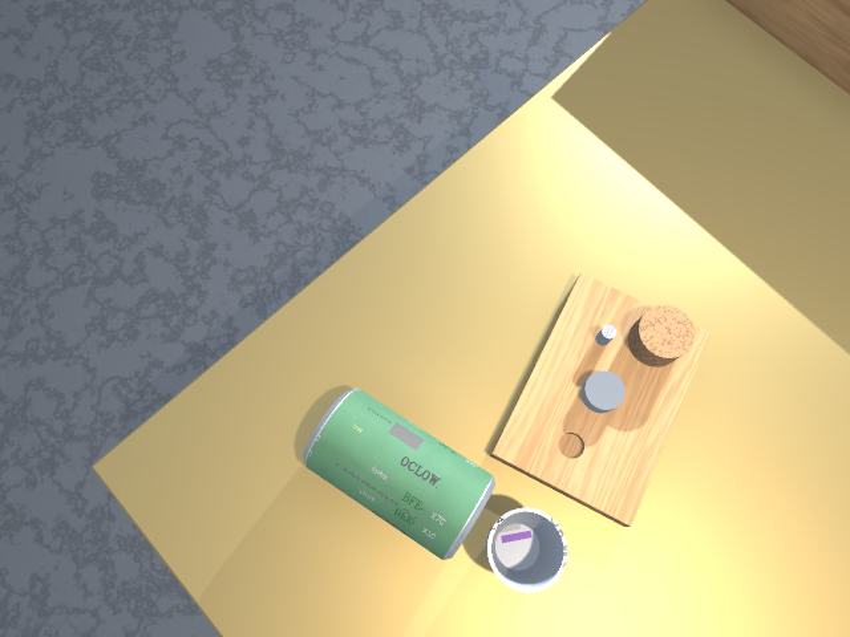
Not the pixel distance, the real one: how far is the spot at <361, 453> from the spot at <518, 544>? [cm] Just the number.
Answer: 13.8
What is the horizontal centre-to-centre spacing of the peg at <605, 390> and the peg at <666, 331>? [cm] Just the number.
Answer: 6.0
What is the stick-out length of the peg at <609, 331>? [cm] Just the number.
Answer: 2.0
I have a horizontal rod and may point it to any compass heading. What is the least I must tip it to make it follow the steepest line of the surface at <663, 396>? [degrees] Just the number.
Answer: 0
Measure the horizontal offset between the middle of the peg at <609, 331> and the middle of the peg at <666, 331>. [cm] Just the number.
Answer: 3.9
